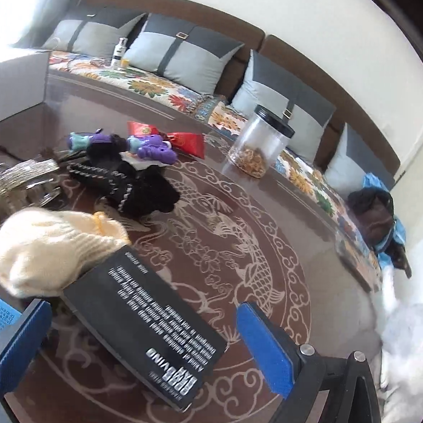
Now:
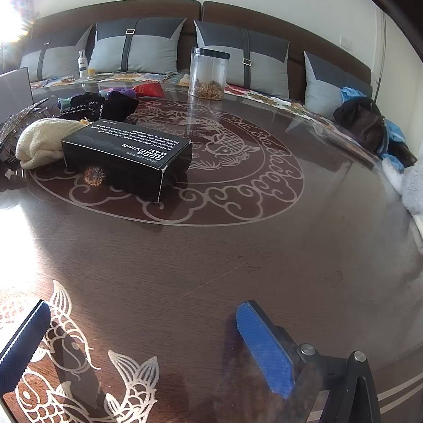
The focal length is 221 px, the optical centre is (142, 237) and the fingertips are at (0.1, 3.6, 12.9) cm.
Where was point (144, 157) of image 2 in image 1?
[169, 387]
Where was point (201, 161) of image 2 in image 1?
[224, 327]
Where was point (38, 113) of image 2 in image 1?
[34, 184]
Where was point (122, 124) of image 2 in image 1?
[154, 278]
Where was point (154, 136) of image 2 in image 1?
[190, 330]
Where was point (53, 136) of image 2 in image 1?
[50, 269]
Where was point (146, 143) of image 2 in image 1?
[177, 350]
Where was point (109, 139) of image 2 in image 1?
[133, 326]
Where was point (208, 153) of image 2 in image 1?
[234, 310]
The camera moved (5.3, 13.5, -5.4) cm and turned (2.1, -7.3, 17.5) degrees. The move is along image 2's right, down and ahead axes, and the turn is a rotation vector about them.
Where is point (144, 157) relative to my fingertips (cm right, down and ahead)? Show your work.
In image 1: (169, 387)
Lens distortion: too large to triangulate
Estimated depth ≈ 15.1 cm
Right of the camera ≈ 0.1 cm
Down from the camera ≈ -5.7 cm
Offset = (right, down, depth) - fingertips = (0.1, -5.7, 15.1) - (0.1, 3.6, 12.9) = (0.0, -9.3, 2.2) cm
Between the fingers? no
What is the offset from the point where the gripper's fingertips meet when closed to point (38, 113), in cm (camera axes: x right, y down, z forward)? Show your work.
In image 1: (34, 184)
Lens distortion: too large to triangulate
Estimated depth ≈ 20.6 cm
Right of the camera ≈ -12.1 cm
Down from the camera ≈ -14.4 cm
Offset = (right, down, depth) - fingertips = (-12.1, -14.4, 20.6) - (0.1, 3.6, 12.9) = (-12.2, -18.0, 7.7) cm
Between the fingers? no
